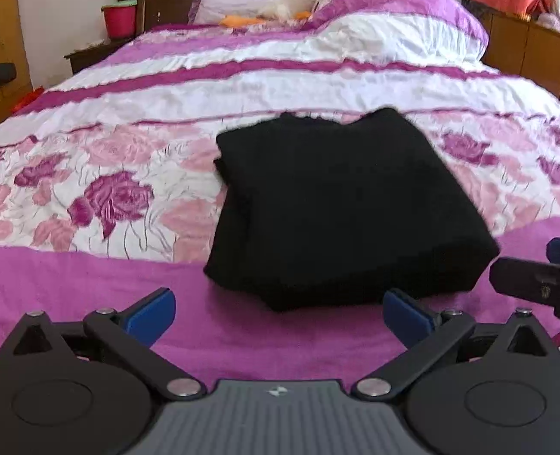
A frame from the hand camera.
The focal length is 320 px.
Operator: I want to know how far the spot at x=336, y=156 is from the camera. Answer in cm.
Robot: 26.4 centimetres
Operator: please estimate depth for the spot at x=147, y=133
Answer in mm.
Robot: 412 millimetres
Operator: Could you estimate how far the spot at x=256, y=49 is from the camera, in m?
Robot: 0.821 metres
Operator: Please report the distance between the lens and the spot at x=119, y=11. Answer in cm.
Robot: 154.4 centimetres
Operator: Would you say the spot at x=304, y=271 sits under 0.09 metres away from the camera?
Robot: no
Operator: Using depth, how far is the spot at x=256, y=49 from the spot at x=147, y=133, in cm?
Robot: 56.8 centimetres
